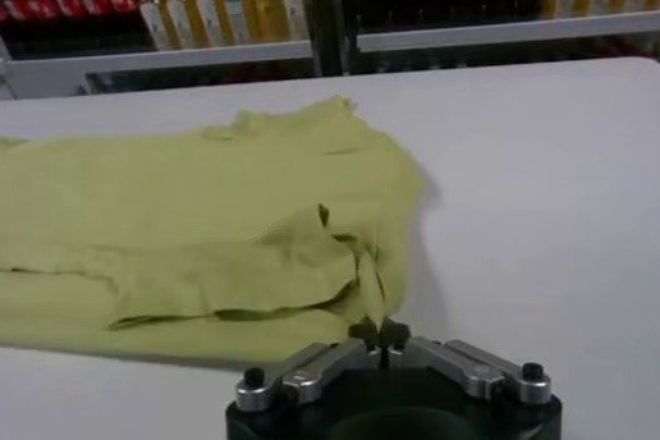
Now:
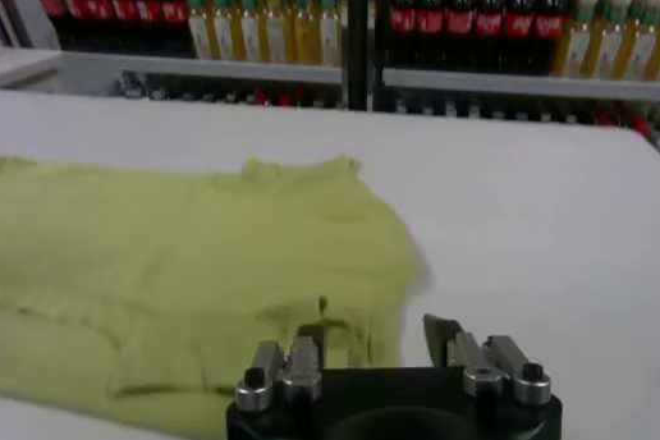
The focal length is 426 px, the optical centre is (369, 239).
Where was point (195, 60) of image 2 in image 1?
[154, 52]
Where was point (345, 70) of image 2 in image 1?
[315, 41]
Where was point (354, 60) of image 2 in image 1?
[323, 27]
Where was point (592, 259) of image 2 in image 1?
[621, 208]
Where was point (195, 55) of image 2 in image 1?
[153, 46]
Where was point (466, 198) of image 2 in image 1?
[457, 155]
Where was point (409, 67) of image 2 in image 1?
[385, 28]
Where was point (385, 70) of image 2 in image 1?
[359, 37]
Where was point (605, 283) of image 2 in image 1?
[642, 236]
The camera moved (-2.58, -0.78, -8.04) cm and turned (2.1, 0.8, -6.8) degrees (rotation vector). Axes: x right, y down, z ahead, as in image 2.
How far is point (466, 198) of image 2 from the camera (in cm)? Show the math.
In image 1: (457, 155)
Lens distortion: small
With the camera's turn undone = (457, 155) rotated by (-2.1, -0.8, 6.8) degrees = (459, 182)
Disparity in y = 182 − 198 = -16 px
Pixels from centre = 182 − 239 = -57 px
Depth = (focal length × move down − pixels from centre × move ahead) ÷ disparity = (426 × (-0.78) − (-57) × (-8.04)) ÷ (-16) = (-332.28 − 458.28) ÷ (-16) = -790.56 ÷ (-16) = 49.4 cm
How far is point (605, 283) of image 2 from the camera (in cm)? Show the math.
In image 1: (642, 236)
Lens distortion: small
With the camera's turn undone = (642, 236) rotated by (-2.1, -0.8, 6.8) degrees = (632, 283)
Disparity in x = 632 − 605 = 27 px
Pixels from centre = 632 − 369 = 263 px
Depth = (focal length × move right − pixels from centre × move ahead) ÷ disparity = (426 × (-2.58) − 263 × (-8.04)) ÷ 27 = (-1099.08 − (-2114.52)) ÷ 27 = 1015.44 ÷ 27 = 37.6 cm
